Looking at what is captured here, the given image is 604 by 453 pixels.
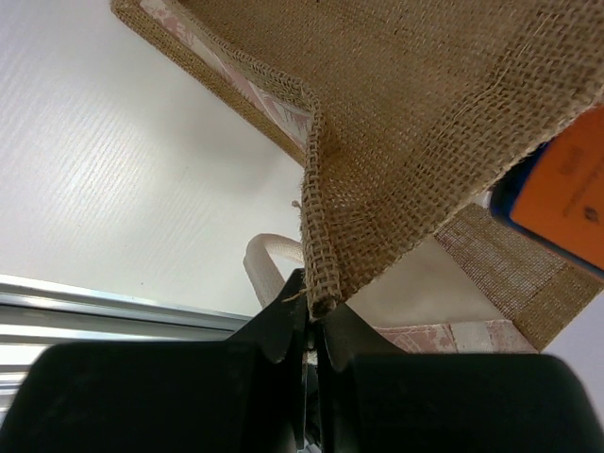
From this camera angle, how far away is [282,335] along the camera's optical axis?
8.0cm

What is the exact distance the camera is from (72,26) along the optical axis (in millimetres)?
209

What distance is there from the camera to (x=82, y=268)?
0.293m

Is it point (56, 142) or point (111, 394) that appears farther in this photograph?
point (56, 142)

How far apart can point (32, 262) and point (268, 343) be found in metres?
0.272

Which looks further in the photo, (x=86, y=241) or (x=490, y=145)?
(x=86, y=241)

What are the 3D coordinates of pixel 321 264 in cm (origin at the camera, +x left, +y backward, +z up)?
(-0.3, -8.3, -0.8)

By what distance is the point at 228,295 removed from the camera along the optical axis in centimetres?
42.0

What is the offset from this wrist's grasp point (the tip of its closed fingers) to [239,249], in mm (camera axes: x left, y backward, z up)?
(72, -242, -5)

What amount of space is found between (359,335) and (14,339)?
32.6 centimetres

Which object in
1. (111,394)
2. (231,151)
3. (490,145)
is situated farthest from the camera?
(231,151)

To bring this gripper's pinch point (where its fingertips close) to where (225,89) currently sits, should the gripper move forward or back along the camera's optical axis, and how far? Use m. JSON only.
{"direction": "forward", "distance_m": 0.131}

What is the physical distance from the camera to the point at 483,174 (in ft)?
0.250

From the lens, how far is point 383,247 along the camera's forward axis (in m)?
0.084

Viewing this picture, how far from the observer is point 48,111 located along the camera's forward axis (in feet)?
0.734

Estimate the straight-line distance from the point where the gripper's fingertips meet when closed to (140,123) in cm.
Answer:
18.8

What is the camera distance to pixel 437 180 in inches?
3.21

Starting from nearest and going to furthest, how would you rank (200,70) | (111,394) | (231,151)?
(111,394), (200,70), (231,151)

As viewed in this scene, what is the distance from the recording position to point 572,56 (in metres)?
0.069

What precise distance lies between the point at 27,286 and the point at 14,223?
56 mm

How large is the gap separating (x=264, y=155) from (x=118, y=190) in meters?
0.129

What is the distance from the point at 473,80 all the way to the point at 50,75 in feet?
0.778

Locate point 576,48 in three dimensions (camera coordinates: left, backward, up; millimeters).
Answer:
(-50, -68, 33)

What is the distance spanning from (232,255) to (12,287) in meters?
0.184

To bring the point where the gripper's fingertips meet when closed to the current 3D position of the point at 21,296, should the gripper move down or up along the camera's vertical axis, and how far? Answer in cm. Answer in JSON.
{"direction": "down", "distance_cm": 3.3}

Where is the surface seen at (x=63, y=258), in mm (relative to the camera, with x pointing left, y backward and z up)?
(186, -279, -24)

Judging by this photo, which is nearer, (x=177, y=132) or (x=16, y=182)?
(x=16, y=182)
